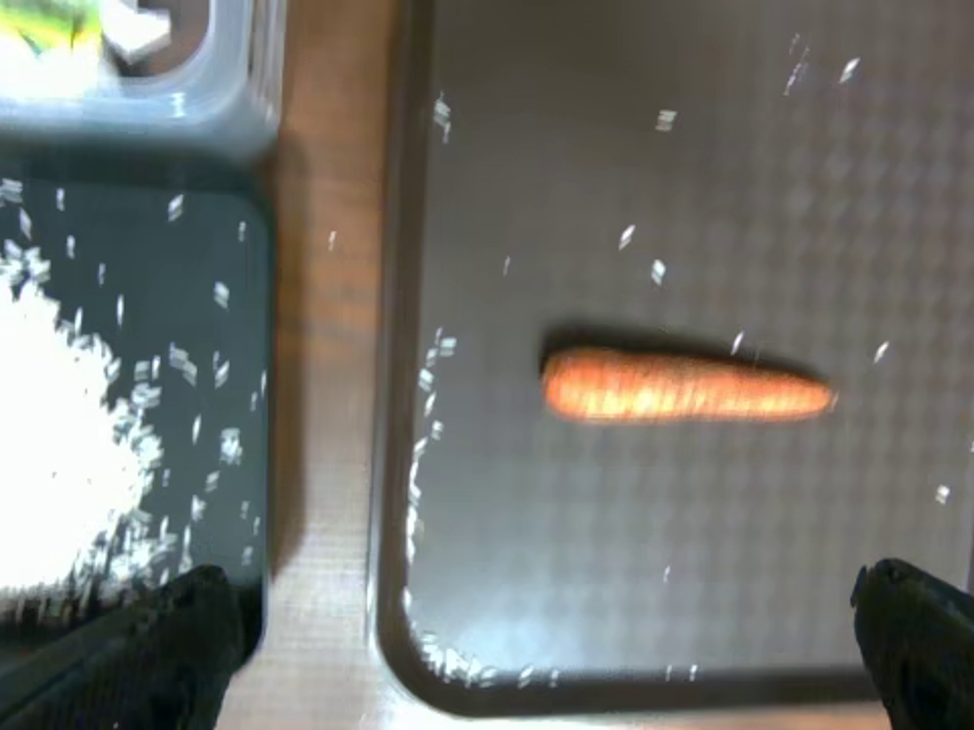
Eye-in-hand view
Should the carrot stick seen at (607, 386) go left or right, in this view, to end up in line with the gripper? left
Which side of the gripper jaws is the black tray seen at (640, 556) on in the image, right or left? right
